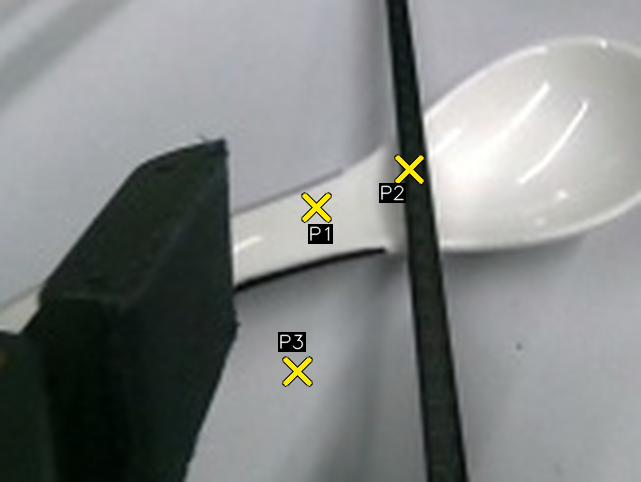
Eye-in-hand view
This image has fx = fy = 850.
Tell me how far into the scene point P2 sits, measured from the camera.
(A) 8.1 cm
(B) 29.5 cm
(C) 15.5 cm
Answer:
C
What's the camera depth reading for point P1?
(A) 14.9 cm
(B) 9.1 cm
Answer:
A
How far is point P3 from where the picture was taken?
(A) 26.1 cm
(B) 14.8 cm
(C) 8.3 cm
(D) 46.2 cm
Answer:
B
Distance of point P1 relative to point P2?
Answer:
2.0 cm
